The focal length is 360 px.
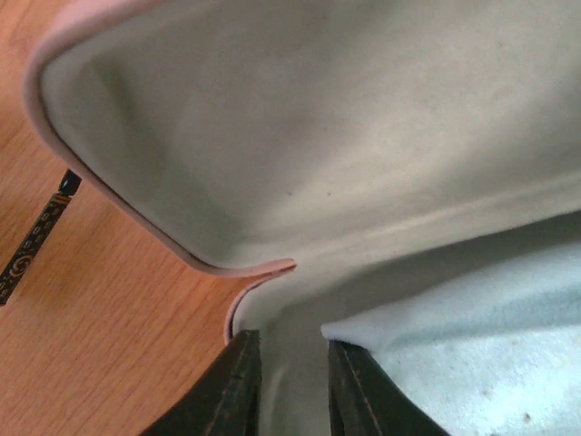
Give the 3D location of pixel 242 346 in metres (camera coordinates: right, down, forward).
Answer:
(-0.010, 0.029, 0.080)

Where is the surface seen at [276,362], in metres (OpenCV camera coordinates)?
(-0.003, 0.042, 0.105)

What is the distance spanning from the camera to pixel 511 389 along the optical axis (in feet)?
0.291

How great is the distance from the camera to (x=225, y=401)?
0.062 meters

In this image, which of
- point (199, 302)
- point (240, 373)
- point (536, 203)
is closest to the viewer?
point (240, 373)

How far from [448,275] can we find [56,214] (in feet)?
0.409

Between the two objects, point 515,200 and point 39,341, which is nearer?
point 515,200

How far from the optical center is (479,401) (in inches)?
3.56

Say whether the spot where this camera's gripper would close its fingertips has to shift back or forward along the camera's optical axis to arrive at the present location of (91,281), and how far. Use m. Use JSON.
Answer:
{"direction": "forward", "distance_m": 0.032}

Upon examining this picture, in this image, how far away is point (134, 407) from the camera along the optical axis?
11.7cm

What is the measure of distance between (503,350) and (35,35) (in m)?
0.202

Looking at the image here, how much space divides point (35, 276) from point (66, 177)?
0.147 ft

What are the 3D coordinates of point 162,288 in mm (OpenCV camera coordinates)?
(-42, 23, 120)

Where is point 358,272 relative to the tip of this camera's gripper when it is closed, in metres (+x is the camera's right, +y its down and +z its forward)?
(0.020, -0.019, 0.010)

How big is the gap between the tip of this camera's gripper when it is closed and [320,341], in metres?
0.012

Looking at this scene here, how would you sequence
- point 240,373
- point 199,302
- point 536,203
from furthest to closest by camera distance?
point 199,302
point 536,203
point 240,373

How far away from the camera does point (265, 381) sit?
105 millimetres

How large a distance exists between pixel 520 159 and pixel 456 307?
1.77 inches

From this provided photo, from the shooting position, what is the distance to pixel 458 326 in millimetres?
95

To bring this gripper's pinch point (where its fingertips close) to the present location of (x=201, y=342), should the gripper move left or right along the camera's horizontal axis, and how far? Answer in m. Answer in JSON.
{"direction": "left", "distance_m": 0.029}

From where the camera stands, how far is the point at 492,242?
99 millimetres

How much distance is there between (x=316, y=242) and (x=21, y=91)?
137 millimetres

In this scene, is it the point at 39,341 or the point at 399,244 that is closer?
the point at 399,244

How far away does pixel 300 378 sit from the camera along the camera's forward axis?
0.338 feet

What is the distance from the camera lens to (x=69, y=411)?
12.3cm

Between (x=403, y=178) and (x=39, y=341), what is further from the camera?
(x=39, y=341)
